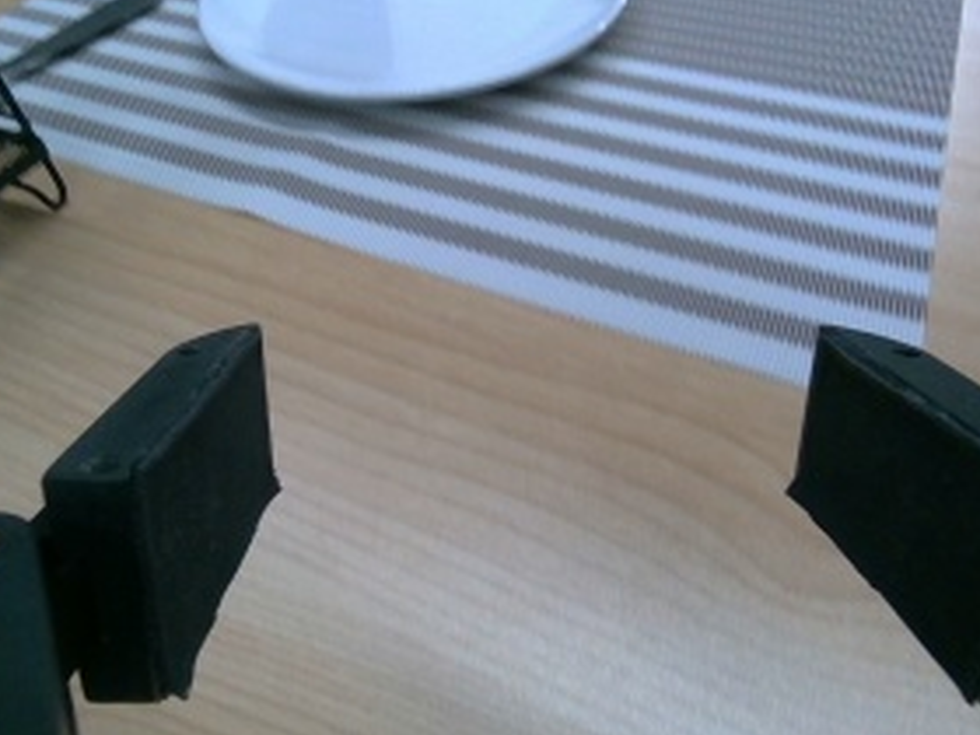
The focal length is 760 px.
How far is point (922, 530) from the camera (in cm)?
7.9
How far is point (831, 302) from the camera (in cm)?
23.4
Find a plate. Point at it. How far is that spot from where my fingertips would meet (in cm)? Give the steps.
Where the fingertips would meet: pixel (527, 386), depth ≈ 11.2 cm
Plate: pixel (372, 5), depth ≈ 36.9 cm
Forward = object depth - fingertip depth = 36.9 - 11.2 = 25.7 cm
Right of the fingertips ≈ -5.4 cm
Down from the fingertips ≈ -16.7 cm
Total distance = sqrt(forward^2 + right^2 + down^2) = sqrt(25.7^2 + (-5.4)^2 + (-16.7)^2) = 31.1 cm
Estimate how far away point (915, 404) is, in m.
0.079
